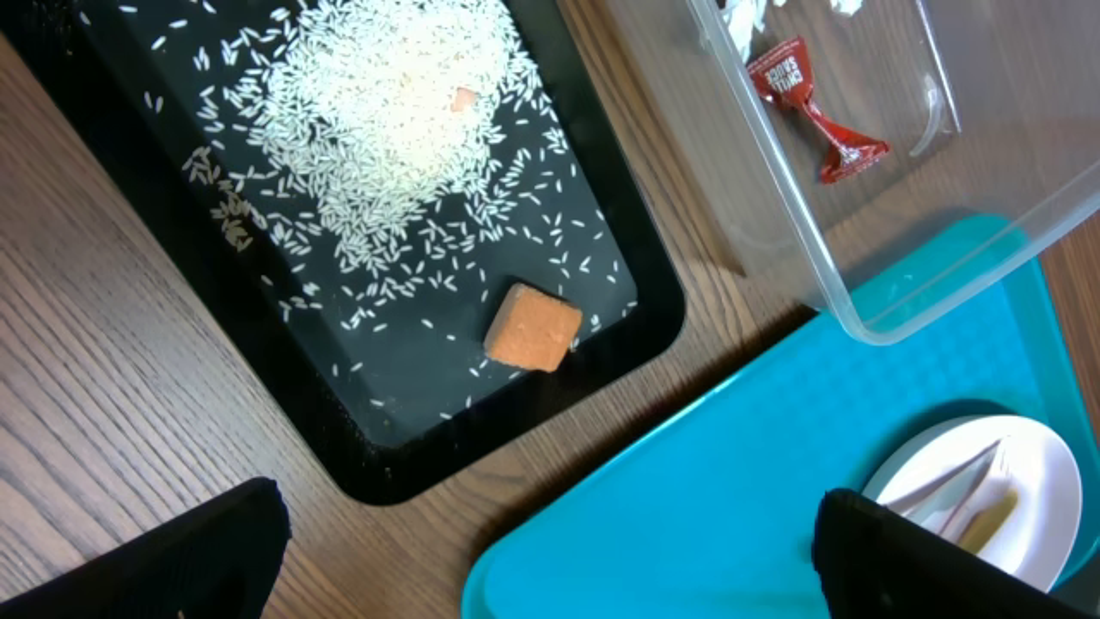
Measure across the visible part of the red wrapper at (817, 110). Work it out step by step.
Actual size ≈ 8.0 cm
Edges: (773, 49), (860, 171)
Apparent size = √((860 - 773)² + (171 - 49)²) = 150 px
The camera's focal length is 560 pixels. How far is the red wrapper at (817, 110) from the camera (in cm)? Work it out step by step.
Distance = focal length × actual size / apparent size = 560 × 8.0 / 150 = 29.9 cm
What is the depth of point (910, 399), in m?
0.361
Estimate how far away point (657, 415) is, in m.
0.329
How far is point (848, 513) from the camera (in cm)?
8.6
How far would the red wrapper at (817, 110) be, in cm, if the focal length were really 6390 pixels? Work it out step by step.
Distance = focal length × actual size / apparent size = 6390 × 8.0 / 150 = 340.8 cm
